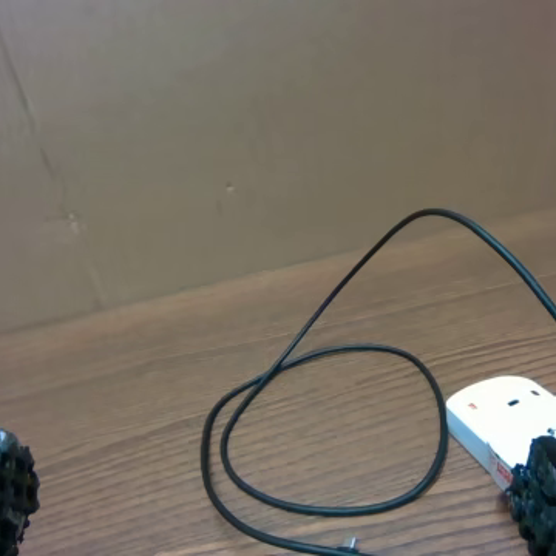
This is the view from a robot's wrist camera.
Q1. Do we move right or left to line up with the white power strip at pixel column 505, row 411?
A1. Right!

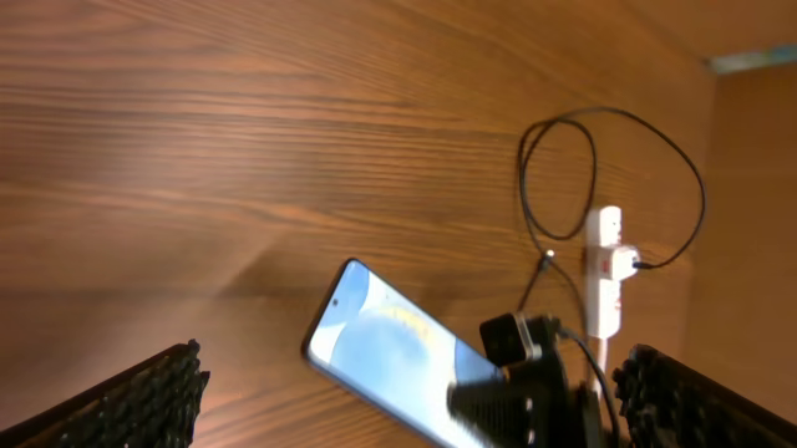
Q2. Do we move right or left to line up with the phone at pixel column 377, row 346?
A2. Left!

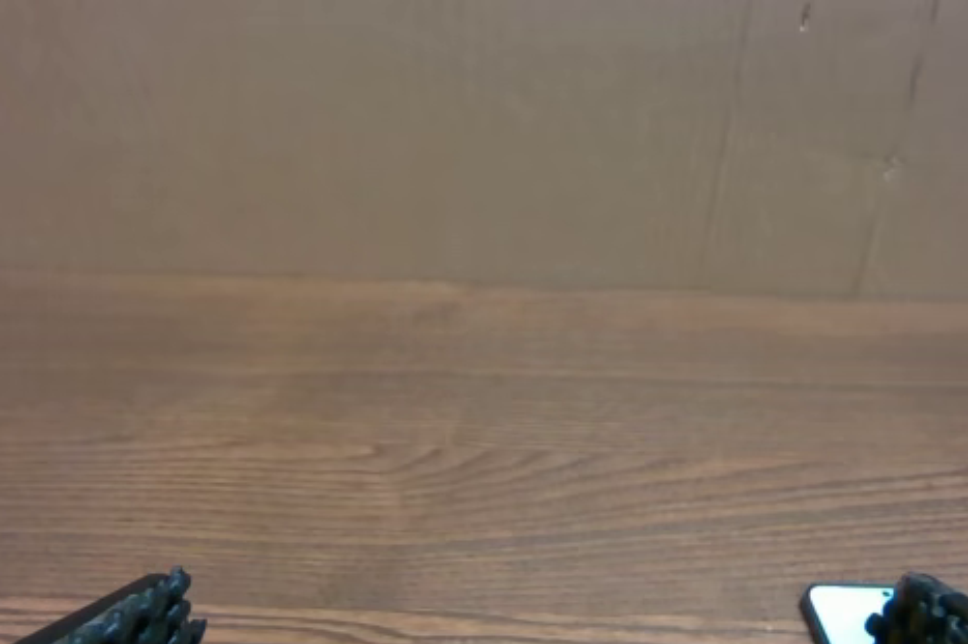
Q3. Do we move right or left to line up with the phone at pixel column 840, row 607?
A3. Right!

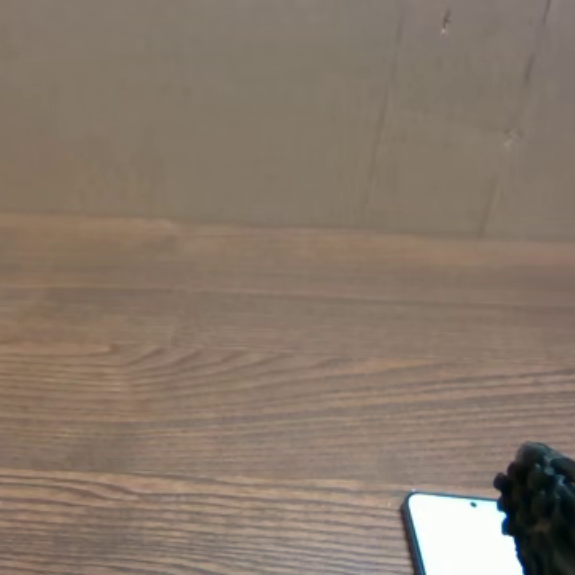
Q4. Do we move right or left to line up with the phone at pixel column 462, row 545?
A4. Right!

